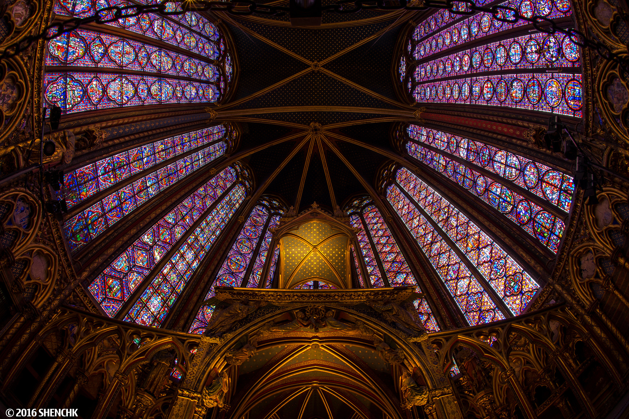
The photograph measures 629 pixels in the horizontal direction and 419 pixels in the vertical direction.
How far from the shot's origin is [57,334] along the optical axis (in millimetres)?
8930

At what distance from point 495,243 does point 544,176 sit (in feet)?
8.13

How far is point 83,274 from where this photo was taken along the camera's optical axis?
34.2 ft

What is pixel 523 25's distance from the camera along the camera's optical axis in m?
11.9

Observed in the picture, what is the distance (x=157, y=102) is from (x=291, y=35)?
7.12 m

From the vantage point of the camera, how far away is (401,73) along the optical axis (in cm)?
1844

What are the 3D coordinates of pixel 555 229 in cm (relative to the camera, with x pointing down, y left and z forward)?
(49, -603, 1073)

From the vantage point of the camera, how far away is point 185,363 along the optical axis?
8.55 m

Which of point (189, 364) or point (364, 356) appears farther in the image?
point (364, 356)

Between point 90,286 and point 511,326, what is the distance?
9.93 meters

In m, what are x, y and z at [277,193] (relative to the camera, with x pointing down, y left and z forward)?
(-0.75, 1.78, 20.64)

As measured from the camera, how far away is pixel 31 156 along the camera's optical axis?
8445mm

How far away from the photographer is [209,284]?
14.6 m

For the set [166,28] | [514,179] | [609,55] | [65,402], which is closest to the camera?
[609,55]

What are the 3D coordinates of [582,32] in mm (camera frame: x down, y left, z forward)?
(-3385, -5113, 8203)

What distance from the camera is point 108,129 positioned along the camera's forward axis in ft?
37.0

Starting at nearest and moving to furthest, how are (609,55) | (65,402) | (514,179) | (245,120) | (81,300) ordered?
(609,55), (65,402), (81,300), (514,179), (245,120)

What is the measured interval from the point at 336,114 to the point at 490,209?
8888 millimetres

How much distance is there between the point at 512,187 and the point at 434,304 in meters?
4.40

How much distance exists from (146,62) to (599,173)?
501 inches

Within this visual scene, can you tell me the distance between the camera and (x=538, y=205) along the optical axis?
11156mm

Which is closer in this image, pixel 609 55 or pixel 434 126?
pixel 609 55
